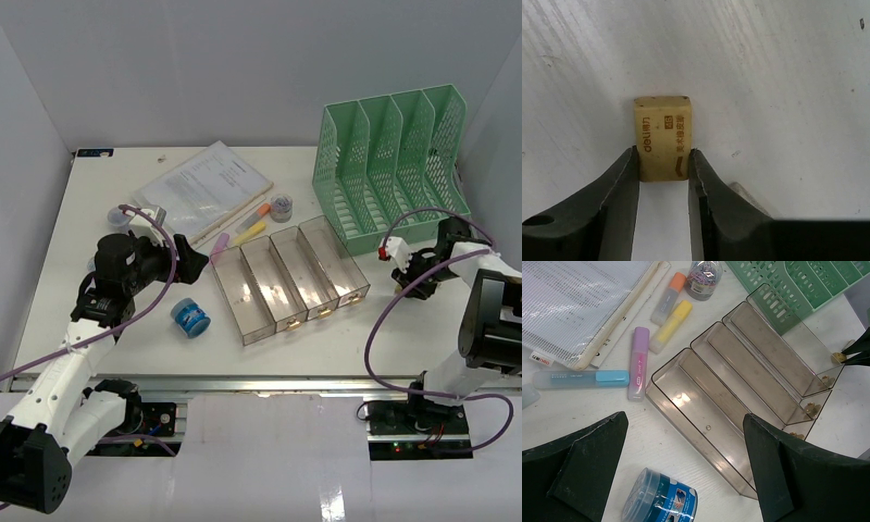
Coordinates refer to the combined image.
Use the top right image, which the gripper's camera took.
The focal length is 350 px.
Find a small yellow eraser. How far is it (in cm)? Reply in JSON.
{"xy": [661, 138], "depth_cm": 13.9}
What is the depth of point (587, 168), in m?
0.154
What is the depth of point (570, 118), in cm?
14.3
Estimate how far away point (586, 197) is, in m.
0.091
